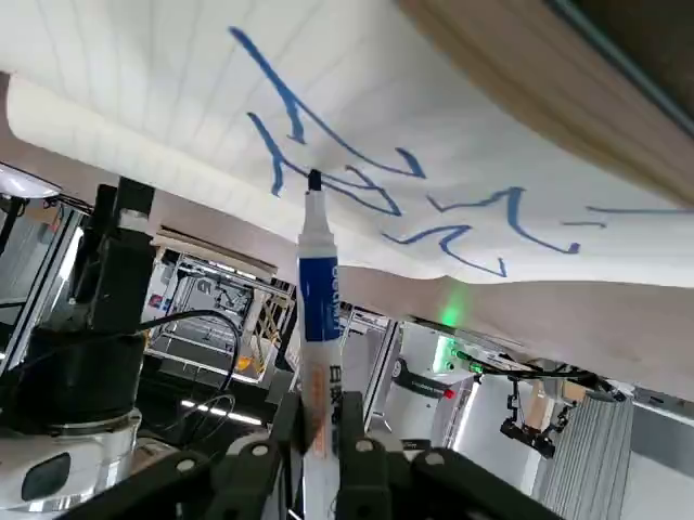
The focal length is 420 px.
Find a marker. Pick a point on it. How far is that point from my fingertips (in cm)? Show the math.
Where the fingertips would meet: at (325, 409), depth: about 15.6 cm
Marker: at (319, 300), depth: about 12.9 cm
Ahead = object depth - fingertip depth = 12.9 - 15.6 = -2.7 cm
Right of the fingertips: about 0.0 cm
Down from the fingertips: about -4.3 cm
Total distance = sqrt(ahead^2 + right^2 + down^2) = sqrt((-2.7)^2 + 0.0^2 + (-4.3)^2) = 5.1 cm
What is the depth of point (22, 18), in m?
0.101
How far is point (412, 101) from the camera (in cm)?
8.3
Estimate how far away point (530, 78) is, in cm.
6.6
